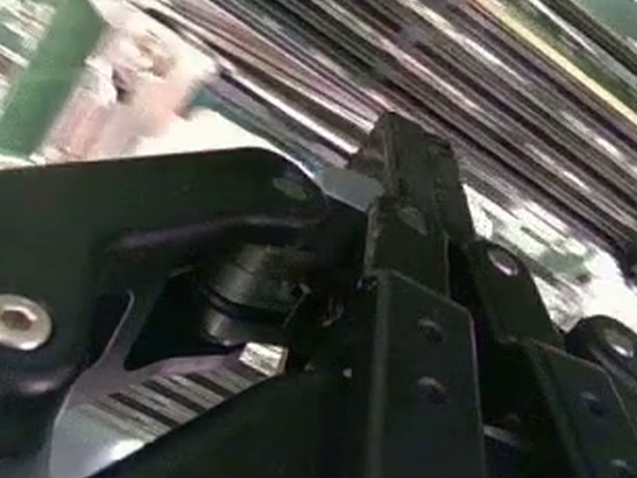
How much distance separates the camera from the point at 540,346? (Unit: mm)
100 millimeters
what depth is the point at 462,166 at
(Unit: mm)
184 millimeters
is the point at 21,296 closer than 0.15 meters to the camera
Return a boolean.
true
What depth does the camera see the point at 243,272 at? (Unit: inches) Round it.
4 inches
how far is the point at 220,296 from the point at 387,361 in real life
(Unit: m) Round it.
0.03 meters
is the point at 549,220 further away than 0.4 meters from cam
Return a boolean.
false
